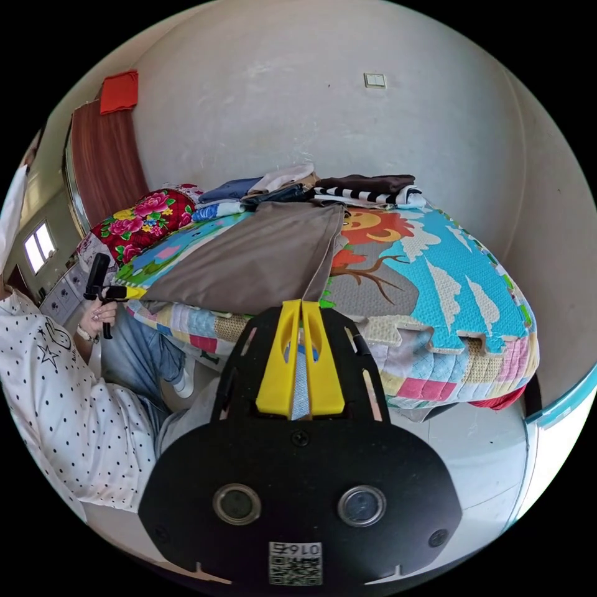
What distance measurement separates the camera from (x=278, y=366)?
7.4 cm

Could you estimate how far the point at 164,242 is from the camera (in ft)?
3.015

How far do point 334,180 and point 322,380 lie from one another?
94.3cm

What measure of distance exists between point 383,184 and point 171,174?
6.525 ft

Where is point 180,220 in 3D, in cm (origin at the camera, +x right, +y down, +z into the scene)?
(-91.7, -64.4, 111.2)

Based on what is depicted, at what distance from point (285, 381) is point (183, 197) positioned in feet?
5.601

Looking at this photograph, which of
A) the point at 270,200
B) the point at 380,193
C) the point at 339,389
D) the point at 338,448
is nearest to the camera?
the point at 338,448

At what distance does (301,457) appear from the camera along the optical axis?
0.129 feet

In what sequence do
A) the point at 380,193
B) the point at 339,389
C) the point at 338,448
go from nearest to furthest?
the point at 338,448
the point at 339,389
the point at 380,193

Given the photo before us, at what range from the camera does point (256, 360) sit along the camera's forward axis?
0.076 meters

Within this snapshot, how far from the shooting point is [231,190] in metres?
1.001

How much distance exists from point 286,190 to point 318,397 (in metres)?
0.989

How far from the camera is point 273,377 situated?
0.226 ft

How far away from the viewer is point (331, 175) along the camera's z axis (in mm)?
1051

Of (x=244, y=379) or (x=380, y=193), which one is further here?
(x=380, y=193)

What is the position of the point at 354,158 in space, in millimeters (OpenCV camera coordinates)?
(391, -982, 919)

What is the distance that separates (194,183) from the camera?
1.290 metres

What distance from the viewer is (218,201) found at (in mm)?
1027

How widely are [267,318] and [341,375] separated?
51 millimetres

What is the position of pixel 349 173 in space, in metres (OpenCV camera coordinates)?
(0.367, -0.906, 1.003)

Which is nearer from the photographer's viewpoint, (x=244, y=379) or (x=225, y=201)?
(x=244, y=379)

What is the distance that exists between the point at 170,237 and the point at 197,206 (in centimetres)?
32.0
